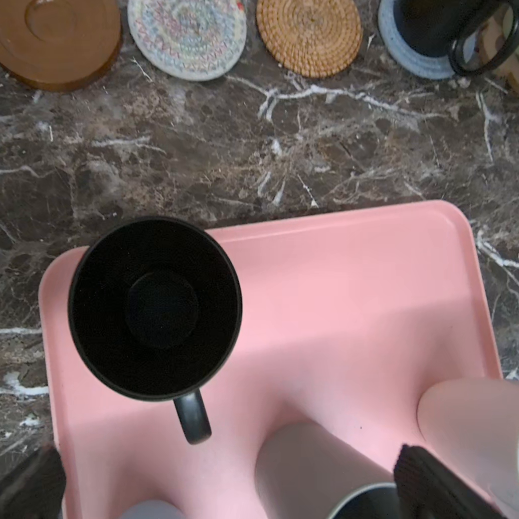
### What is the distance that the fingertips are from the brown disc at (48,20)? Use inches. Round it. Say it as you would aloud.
fourteen inches

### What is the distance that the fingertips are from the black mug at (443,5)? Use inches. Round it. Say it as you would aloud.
fifteen inches

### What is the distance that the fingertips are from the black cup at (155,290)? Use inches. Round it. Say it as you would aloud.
seven inches

